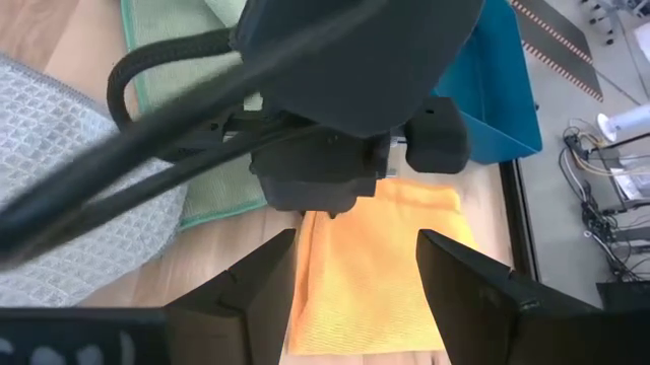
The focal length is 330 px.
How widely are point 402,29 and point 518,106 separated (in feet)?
1.395

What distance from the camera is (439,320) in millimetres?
91

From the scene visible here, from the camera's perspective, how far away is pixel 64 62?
0.724 ft

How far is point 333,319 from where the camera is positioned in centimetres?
25.8

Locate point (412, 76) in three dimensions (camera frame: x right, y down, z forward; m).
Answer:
(0.025, -0.032, 0.097)

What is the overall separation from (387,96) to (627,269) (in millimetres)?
3060

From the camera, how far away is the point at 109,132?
0.687 ft

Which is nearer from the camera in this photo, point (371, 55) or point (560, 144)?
point (371, 55)

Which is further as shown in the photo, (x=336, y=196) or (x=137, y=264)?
(x=137, y=264)

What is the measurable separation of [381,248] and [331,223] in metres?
0.053

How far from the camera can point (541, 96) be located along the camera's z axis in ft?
8.668

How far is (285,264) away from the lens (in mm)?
88

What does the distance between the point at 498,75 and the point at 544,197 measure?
2.104m

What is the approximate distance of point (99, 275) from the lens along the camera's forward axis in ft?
0.587

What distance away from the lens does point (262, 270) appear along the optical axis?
0.243 feet

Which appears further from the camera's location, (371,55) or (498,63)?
(498,63)

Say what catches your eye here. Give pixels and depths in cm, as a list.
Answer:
- orange towel [376,265]: 28.7 cm

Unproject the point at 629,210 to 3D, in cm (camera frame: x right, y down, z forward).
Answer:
(232.5, 20.4, 251.4)
